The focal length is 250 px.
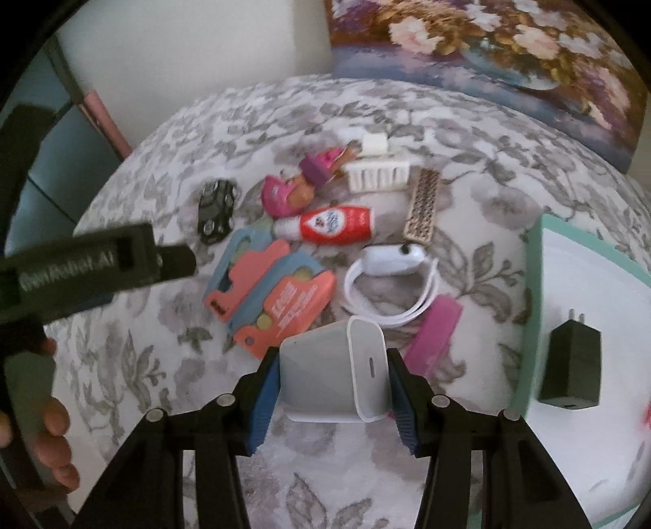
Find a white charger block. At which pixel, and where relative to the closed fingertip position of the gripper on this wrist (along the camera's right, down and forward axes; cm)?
(335, 370), offset (0.1, -0.5, -3.8)

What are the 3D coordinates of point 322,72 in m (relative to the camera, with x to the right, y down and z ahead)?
(-0.015, -0.453, 0.384)

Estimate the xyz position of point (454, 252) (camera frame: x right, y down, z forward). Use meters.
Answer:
(0.090, -0.025, 0.165)

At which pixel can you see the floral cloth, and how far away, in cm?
[467,121], 23.1 cm

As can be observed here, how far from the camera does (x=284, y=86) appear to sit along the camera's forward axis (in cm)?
37.0

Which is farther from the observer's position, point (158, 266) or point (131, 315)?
point (131, 315)

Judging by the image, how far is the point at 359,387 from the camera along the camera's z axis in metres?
0.086

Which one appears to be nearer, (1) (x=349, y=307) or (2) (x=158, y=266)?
(2) (x=158, y=266)

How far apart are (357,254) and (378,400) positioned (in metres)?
0.109

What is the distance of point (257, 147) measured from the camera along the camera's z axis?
26.9 centimetres

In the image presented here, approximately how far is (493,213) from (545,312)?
0.337ft

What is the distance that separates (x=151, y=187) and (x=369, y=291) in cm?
37.2

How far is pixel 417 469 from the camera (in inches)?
4.39

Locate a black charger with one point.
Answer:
(572, 366)

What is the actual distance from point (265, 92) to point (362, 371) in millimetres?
524

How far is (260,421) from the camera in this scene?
0.252 feet

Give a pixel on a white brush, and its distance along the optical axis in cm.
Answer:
[378, 174], 18.3 cm

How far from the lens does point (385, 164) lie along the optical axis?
0.174 meters

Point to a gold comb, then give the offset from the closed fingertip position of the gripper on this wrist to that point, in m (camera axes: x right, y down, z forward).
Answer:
(423, 207), offset (0.068, -0.095, 0.041)

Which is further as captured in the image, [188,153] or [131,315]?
[188,153]

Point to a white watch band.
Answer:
(390,285)

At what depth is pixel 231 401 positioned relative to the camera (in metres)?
0.076

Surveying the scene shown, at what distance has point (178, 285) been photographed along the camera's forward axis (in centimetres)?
19.9
